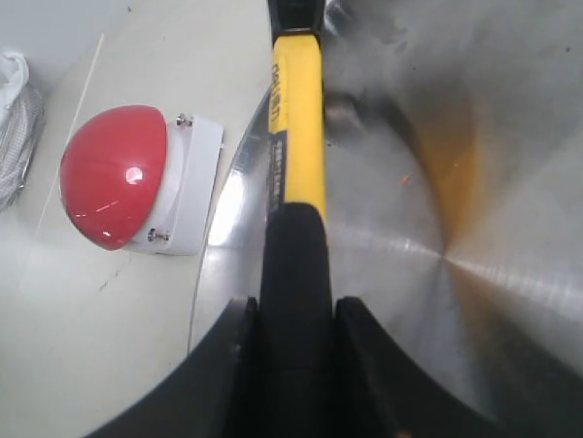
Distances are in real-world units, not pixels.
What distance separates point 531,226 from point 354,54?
0.371 ft

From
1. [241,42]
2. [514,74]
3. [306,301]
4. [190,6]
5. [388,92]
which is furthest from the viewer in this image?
[190,6]

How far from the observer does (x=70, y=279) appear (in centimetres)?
47.7

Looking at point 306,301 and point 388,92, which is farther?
point 388,92

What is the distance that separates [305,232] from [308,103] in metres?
0.042

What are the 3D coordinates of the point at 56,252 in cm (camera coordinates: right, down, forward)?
(-26.9, 3.8, 55.7)

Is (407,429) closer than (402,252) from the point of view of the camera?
Yes

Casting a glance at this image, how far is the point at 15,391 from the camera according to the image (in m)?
0.518

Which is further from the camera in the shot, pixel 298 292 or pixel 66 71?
pixel 66 71

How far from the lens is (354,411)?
0.071 metres

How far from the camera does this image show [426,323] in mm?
151

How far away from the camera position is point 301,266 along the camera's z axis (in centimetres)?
10.8

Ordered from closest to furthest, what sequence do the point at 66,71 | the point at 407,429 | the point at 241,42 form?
the point at 407,429 → the point at 241,42 → the point at 66,71

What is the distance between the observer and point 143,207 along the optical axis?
0.856ft

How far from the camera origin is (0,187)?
897 mm

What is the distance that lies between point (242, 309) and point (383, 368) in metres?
0.035

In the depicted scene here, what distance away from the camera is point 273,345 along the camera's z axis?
92 mm

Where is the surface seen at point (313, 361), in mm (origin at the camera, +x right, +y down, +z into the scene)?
(4, 26, 88)

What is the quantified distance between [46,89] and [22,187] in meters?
0.226

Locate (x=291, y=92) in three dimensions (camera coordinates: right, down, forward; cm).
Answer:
(0.0, -3.6, 13.6)

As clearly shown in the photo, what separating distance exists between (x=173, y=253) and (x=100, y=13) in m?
0.555

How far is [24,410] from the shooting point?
1.537ft
